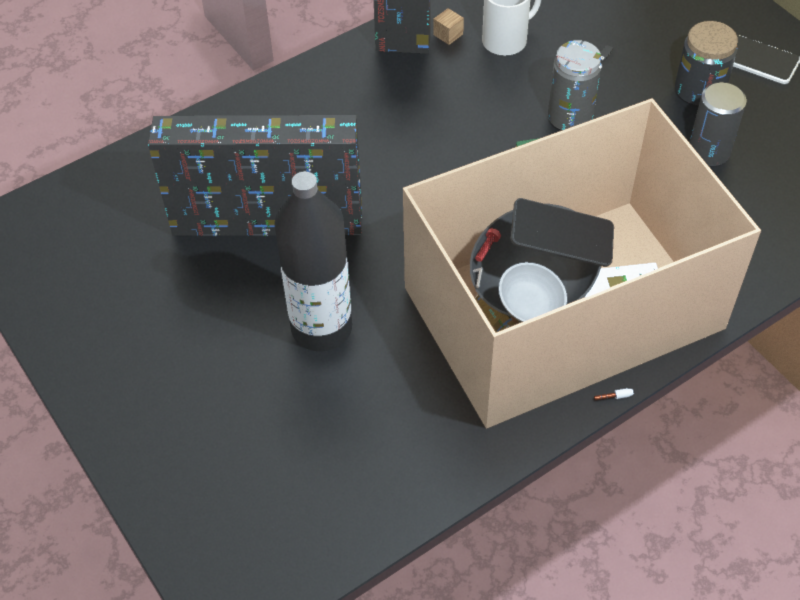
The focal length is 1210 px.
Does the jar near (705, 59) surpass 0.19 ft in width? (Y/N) Y.
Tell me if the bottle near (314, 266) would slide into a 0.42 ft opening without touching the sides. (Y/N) Y.
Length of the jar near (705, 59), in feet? 0.4
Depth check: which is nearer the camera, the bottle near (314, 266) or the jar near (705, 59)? bottle
